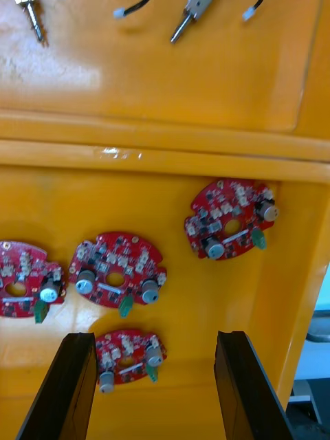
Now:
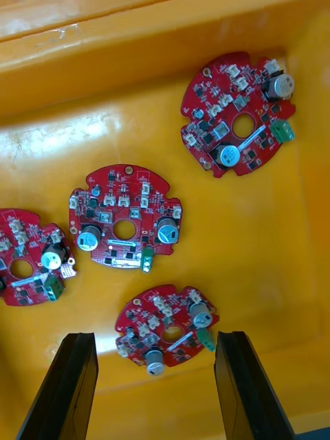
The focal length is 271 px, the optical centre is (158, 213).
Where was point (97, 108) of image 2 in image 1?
[123, 180]
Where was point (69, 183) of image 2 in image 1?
[80, 231]
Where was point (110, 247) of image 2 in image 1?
[98, 289]
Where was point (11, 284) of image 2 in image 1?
[2, 299]
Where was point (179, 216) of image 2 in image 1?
[162, 283]
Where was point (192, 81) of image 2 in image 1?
[207, 187]
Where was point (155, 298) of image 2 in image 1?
[122, 336]
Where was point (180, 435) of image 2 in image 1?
out of view
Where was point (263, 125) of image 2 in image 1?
[247, 229]
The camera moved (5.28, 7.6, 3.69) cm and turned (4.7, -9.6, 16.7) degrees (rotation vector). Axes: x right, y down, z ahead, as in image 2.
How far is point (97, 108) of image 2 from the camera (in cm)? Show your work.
Match in image 1: (123, 180)
Lens distortion: small
Without the rotation = (123, 180) rotated by (-4.7, 9.6, -16.7) degrees = (163, 207)
Parallax in y = 207 − 108 = 99 px
Pixels from centre = 207 − 213 = -6 px
Depth = (focal length × move down − pixels from centre × move ahead) ÷ parallax = (271 × 7.6 − (-6) × 3.69) ÷ 99 = (2059.6 − (-22.14)) ÷ 99 = 2081.74 ÷ 99 = 21.0 cm
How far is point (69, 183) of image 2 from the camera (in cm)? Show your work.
Match in image 1: (80, 231)
Lens distortion: small
Without the rotation = (80, 231) rotated by (-4.7, 9.6, -16.7) degrees = (138, 267)
Parallax in y = 267 − 183 = 84 px
Pixels from centre = 267 − 213 = 54 px
Depth = (focal length × move down − pixels from centre × move ahead) ÷ parallax = (271 × 7.6 − 54 × 3.69) ÷ 84 = (2059.6 − 199.26) ÷ 84 = 1860.34 ÷ 84 = 22.1 cm
